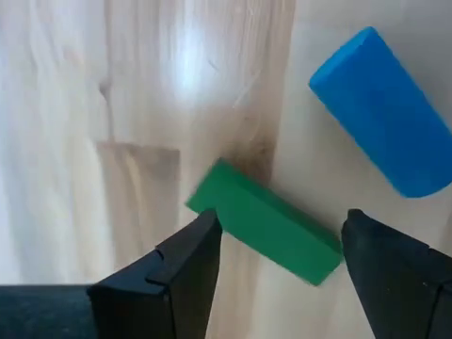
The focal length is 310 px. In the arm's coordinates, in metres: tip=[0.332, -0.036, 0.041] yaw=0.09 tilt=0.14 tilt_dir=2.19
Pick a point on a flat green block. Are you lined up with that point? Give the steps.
Flat green block: at (264, 222)
Going straight down, the gripper lands at: (279, 197)
Gap right in the picture ≈ -0.007 m
Gap up in the picture ≈ -0.010 m
Picture right, in the arm's axes = (cos(yaw), sin(yaw)) = (cos(0.09), sin(0.09)) = (0.996, 0.090)
Picture up, in the arm's axes = (-sin(yaw), cos(yaw)) = (-0.090, 0.996)
Move = gap right × picture right + gap up × picture up = -0.007 × (0.996, 0.090) + (-0.010) × (-0.090, 0.996) = (-0.006, -0.011) m
Target = tip + move = (0.332, -0.036) + (-0.006, -0.011) = (0.326, -0.047) m
Length of the move = √((-0.006)² + (-0.011)²) = 0.013 m
Lined up (within 0.02 m)? 0.013 < 0.02, so yes
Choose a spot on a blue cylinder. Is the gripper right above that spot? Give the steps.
Blue cylinder: at (387, 113)
Going straight down, the gripper lands at: (279, 197)
Gap right in the picture ≈ 0.038 m
Gap up in the picture ≈ 0.039 m
Picture right, in the arm's axes = (cos(yaw), sin(yaw)) = (cos(0.09), sin(0.09)) = (0.996, 0.090)
Picture up, in the arm's axes = (-sin(yaw), cos(yaw)) = (-0.090, 0.996)
Move = gap right × picture right + gap up × picture up = 0.038 × (0.996, 0.090) + 0.039 × (-0.090, 0.996) = (0.034, 0.042) m
Target = tip + move = (0.332, -0.036) + (0.034, 0.042) = (0.366, 0.006) m
Length of the move = √(0.034² + 0.042²) = 0.054 m
Lined up (within 0.02 m)? 0.054 ≥ 0.02, so no
